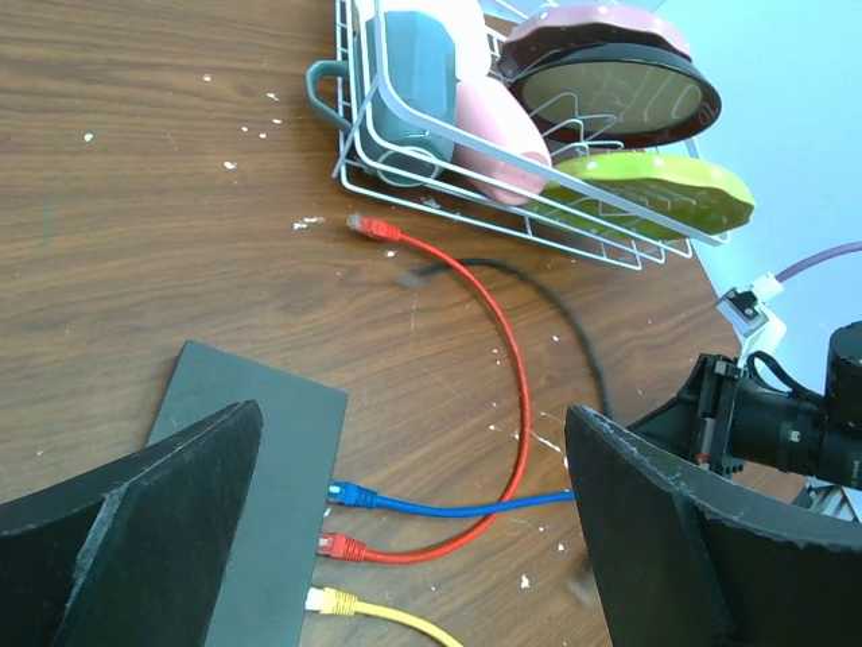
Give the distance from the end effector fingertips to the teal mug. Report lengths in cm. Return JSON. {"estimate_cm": 32.4}
